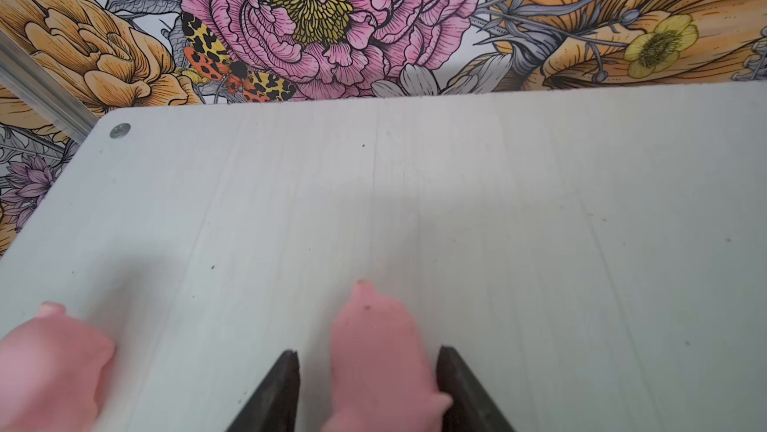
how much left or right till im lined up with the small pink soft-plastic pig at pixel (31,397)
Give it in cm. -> 9.7 cm to the left.
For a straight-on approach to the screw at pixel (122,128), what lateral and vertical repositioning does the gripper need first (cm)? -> 14.7 cm to the left, 4.1 cm up.
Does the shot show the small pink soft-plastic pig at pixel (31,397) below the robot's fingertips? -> Yes.
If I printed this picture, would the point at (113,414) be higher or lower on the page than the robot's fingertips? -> Lower.
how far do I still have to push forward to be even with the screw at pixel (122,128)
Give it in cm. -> Approximately 11.7 cm.
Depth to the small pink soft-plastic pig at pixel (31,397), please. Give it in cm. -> Approximately 8.5 cm.
